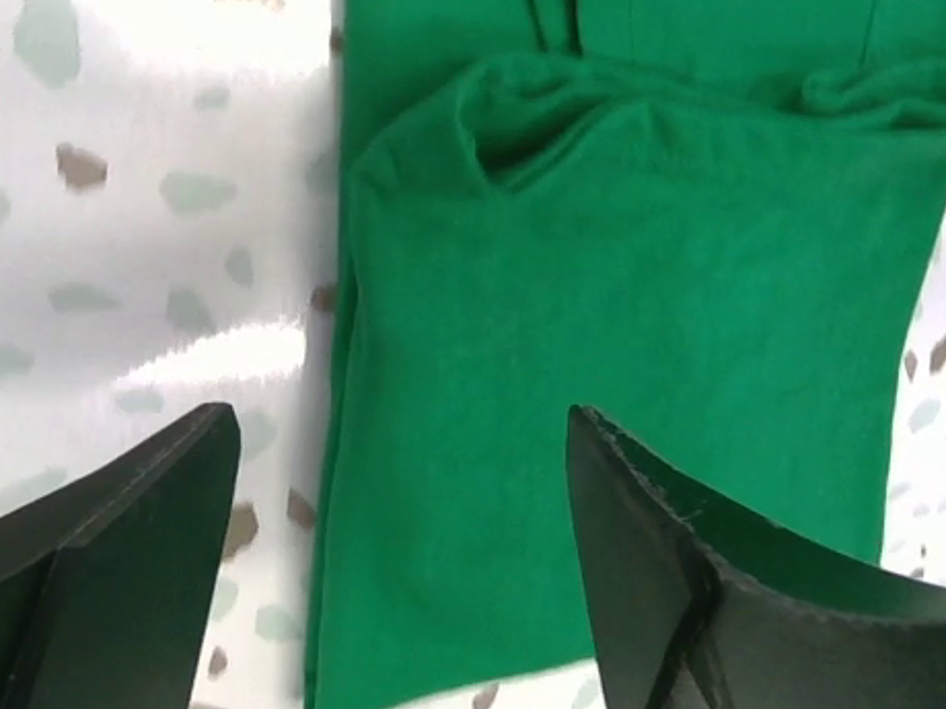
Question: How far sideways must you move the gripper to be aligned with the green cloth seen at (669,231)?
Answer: 0.074 m right

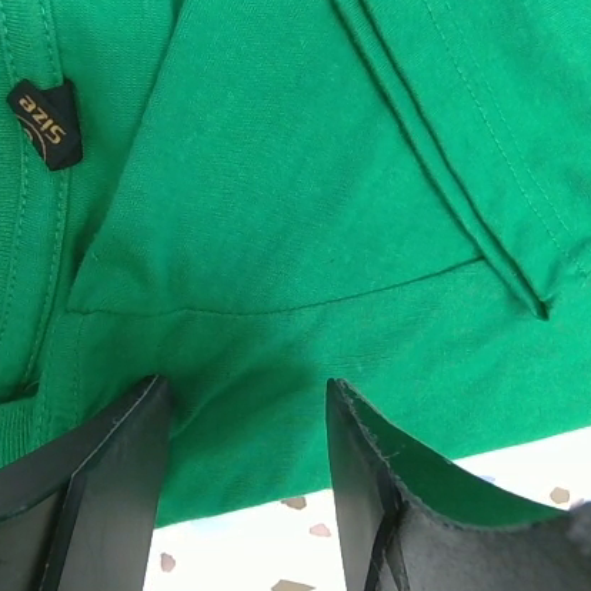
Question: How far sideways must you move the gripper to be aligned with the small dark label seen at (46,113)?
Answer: 0.041 m left

